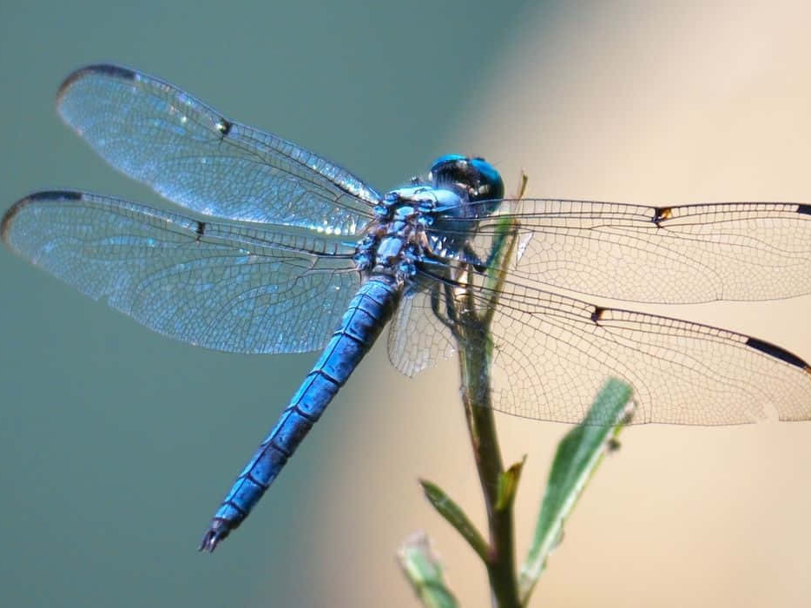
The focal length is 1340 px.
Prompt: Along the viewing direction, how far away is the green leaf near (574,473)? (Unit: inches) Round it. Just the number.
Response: 6

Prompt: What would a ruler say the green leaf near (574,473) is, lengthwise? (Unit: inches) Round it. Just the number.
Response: 1

